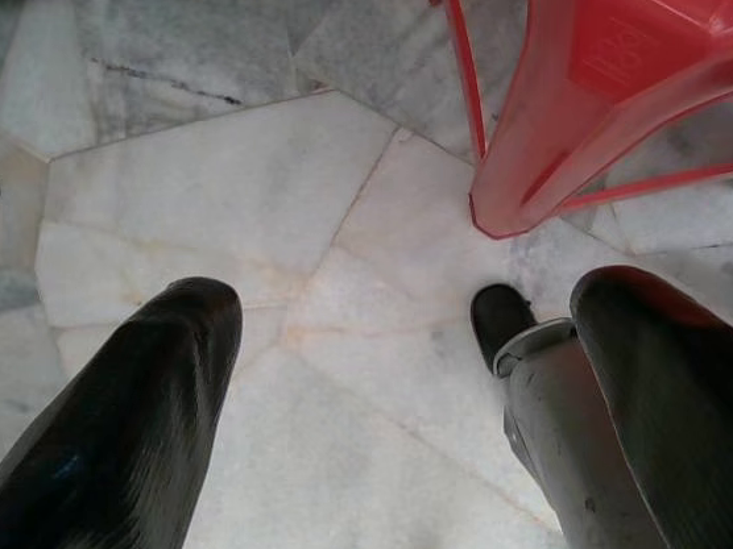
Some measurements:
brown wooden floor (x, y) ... Brown wooden floor not found
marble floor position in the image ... (214, 216)
